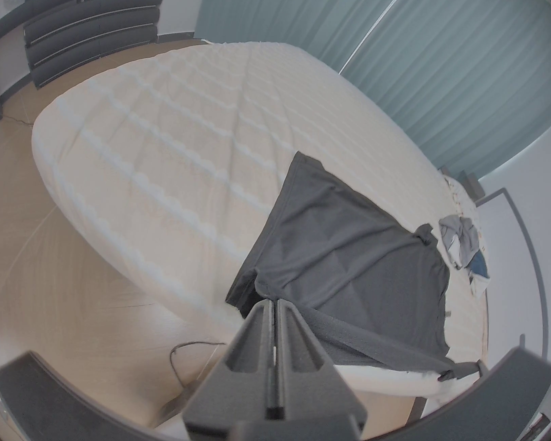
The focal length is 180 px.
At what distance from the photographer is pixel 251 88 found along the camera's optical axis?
378 mm

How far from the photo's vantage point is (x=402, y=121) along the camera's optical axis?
120.8 centimetres

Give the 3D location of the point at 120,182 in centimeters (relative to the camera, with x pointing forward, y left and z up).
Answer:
(17.7, 19.9, 4.7)

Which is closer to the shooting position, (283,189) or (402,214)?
(283,189)

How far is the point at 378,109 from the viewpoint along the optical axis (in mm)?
884

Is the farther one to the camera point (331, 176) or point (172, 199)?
point (331, 176)

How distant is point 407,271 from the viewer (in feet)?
1.114

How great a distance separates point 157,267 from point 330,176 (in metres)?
0.317

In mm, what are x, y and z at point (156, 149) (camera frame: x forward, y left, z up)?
(212, 173, 101)

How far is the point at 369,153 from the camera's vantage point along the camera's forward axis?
49.4 centimetres

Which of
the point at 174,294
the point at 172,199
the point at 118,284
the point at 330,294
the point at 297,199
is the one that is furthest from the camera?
the point at 118,284

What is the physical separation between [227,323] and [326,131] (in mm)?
472

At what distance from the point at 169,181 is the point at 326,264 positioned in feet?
0.811

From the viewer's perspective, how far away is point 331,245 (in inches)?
10.45

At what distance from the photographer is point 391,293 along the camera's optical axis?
11.46 inches

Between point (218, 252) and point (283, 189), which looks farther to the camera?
point (283, 189)

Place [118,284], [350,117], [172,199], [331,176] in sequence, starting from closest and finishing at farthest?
[172,199]
[331,176]
[118,284]
[350,117]

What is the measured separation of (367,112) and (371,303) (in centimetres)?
87.3

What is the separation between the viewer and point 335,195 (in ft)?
1.042

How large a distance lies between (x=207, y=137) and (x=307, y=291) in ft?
0.913

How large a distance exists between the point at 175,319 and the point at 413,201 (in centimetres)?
88.1

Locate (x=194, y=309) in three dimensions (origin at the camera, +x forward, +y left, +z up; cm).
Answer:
(17.6, 9.1, -10.1)

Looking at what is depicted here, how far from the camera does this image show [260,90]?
387 mm
